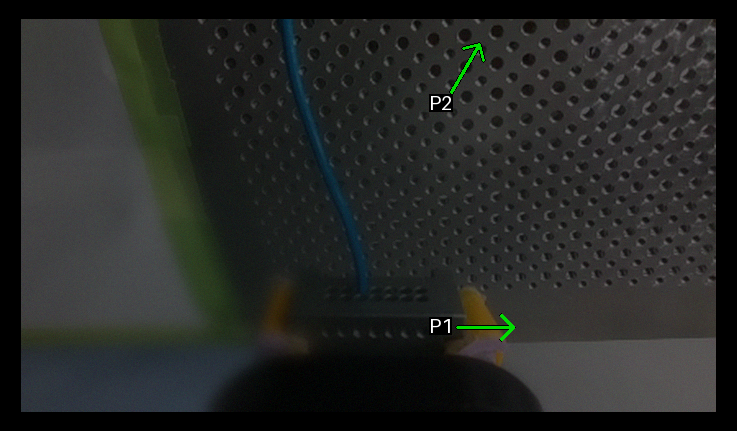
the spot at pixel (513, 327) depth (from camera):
0.450 m
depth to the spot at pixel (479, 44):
0.320 m
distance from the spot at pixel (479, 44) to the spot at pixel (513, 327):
0.254 m
